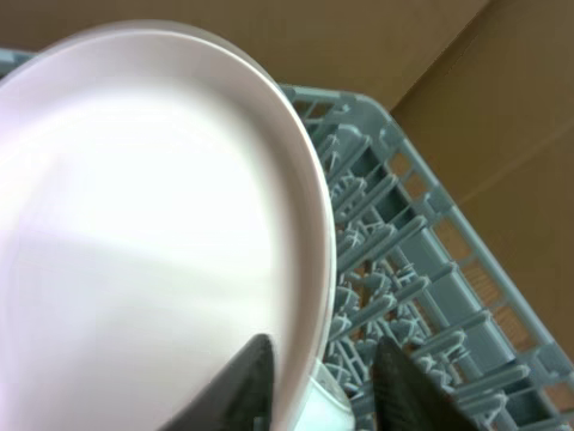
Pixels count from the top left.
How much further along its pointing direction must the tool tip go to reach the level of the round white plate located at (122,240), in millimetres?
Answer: That'd be 61 mm.
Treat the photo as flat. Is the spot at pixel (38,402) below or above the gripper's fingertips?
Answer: In the photo, the spot at pixel (38,402) is below the gripper's fingertips.
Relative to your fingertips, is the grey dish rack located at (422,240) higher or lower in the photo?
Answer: In the photo, the grey dish rack located at (422,240) appears higher than the fingertips.
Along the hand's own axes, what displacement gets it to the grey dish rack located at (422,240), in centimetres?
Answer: In the end effector's own frame, reaching the grey dish rack located at (422,240) takes a move of 10.6 cm to the right, 12.7 cm down and 29.6 cm forward.
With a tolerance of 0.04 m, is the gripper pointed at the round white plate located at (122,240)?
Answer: no
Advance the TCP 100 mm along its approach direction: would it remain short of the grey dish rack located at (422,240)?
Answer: yes
